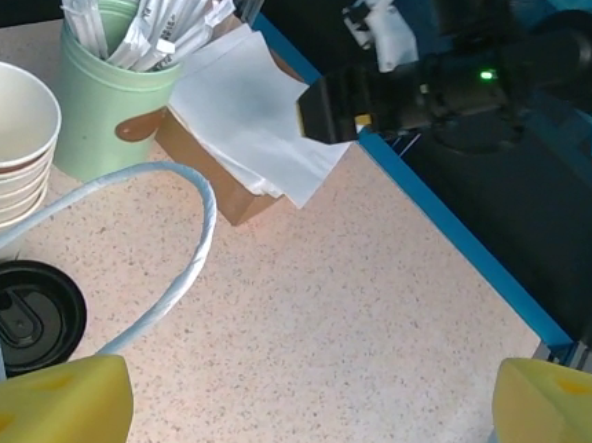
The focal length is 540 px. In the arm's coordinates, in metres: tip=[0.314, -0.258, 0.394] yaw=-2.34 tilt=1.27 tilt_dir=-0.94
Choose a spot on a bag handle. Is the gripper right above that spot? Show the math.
Bag handle: pixel (181, 285)
Spot straight below the gripper: below the image
Offset right in the image ≈ -0.015 m
Offset up in the image ≈ 0.047 m
Image right, in the arm's axes = (cos(yaw), sin(yaw)) = (cos(-2.34), sin(-2.34)) = (-0.696, -0.718)
Image up, in the arm's axes = (-sin(yaw), cos(yaw)) = (0.718, -0.696)
Move = offset right × image right + offset up × image up = -0.015 × (-0.696, -0.718) + 0.047 × (0.718, -0.696) = (0.044, -0.022) m
Target = tip + move = (0.314, -0.258) + (0.044, -0.022) = (0.358, -0.280) m
Distance to move = √(0.044² + (-0.022)²) = 0.049 m
Lined up (within 0.02 m)? 0.049 ≥ 0.02, so no
